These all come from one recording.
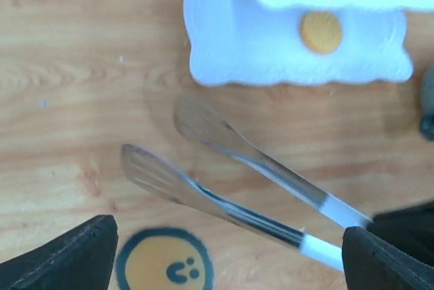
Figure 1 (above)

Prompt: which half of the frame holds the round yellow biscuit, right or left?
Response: right

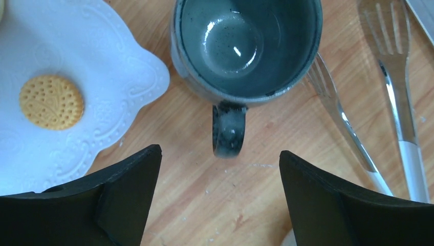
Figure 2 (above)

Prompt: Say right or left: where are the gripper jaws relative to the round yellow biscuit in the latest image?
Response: right

